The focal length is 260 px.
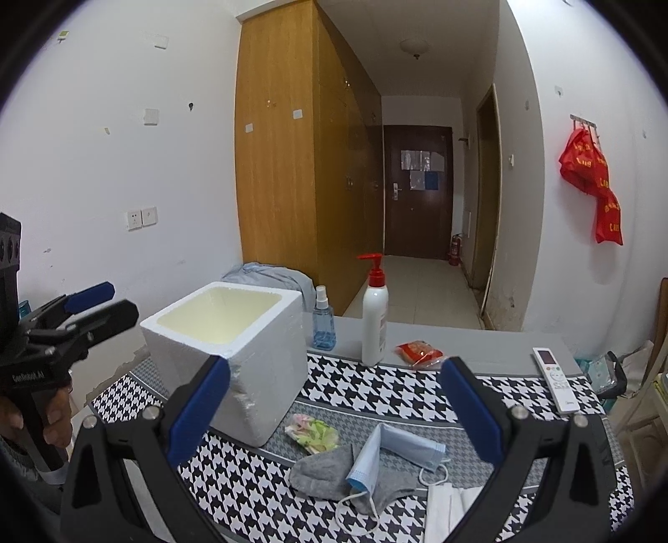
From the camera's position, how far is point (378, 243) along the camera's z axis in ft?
11.68

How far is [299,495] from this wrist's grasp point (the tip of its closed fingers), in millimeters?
227

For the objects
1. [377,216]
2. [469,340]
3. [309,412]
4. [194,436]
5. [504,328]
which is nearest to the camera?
[194,436]

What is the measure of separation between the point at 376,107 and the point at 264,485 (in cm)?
378.4

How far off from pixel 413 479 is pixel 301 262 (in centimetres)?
147.3

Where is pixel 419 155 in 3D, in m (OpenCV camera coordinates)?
(1.247, -1.893, 3.269)

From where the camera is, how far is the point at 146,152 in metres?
0.88

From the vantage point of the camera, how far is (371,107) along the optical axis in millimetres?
2575

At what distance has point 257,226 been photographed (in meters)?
1.63

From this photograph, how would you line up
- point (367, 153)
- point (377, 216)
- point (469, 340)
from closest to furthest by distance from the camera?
point (469, 340), point (367, 153), point (377, 216)

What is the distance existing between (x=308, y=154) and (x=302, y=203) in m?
0.30

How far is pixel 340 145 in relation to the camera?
5.670 feet

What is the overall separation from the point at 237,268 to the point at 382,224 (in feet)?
8.60

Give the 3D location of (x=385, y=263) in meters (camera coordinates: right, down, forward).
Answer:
(0.720, -0.290, 3.579)

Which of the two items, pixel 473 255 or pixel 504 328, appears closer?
pixel 504 328

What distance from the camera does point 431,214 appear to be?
11.558 ft

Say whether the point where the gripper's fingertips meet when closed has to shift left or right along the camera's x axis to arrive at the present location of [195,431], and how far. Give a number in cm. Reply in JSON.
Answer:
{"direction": "left", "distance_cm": 5.0}

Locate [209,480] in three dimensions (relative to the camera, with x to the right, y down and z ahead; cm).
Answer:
(-15.6, 24.5, 22.1)

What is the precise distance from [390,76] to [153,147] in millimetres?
2889

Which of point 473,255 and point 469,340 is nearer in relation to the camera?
point 469,340

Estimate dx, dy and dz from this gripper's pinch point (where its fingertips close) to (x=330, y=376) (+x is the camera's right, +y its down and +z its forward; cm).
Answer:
(-0.8, 12.4, 29.6)

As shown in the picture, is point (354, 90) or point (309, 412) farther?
point (354, 90)

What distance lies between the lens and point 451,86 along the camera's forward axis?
2.35 metres

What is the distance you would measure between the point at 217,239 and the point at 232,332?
1.25m

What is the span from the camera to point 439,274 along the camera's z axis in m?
3.10

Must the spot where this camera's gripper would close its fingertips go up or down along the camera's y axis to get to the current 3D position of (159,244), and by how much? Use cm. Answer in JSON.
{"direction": "up", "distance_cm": 24.1}

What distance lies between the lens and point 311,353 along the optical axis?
0.49 meters
